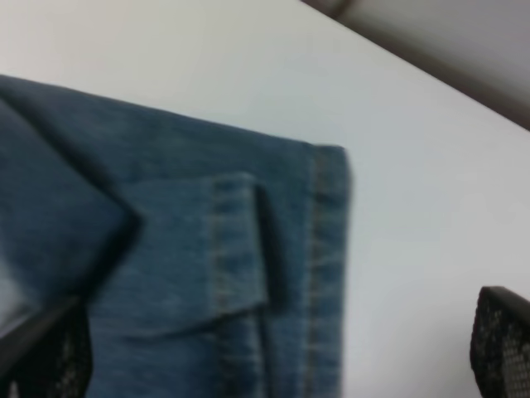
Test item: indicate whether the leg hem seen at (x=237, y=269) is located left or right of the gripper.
Left.

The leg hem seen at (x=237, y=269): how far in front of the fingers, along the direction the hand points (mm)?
76 millimetres.

